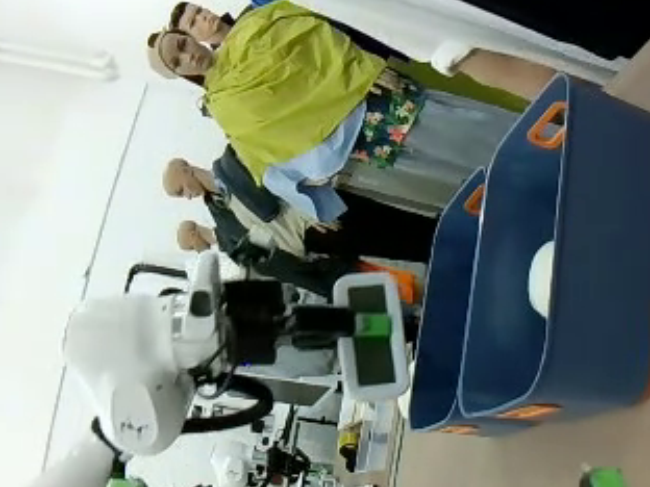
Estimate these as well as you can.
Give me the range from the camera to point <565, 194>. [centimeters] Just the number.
53.2
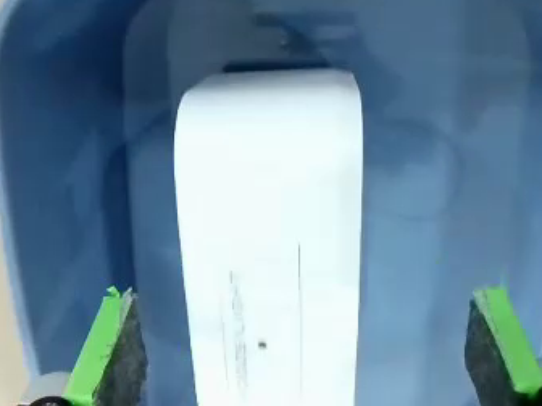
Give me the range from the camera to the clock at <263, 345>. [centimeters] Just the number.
15.8
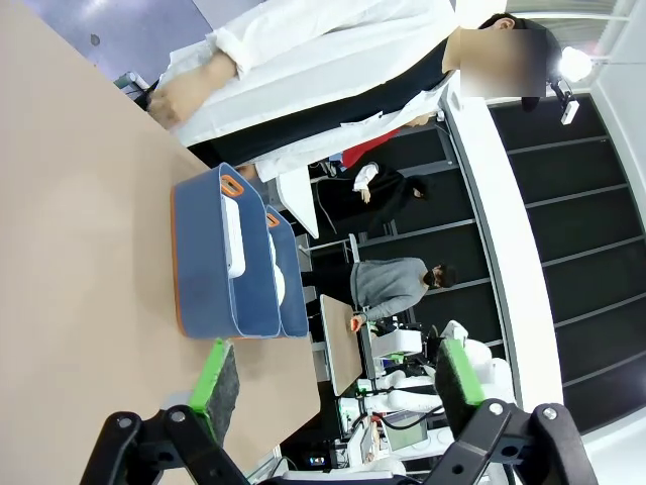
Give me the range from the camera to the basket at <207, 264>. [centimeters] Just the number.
50.5
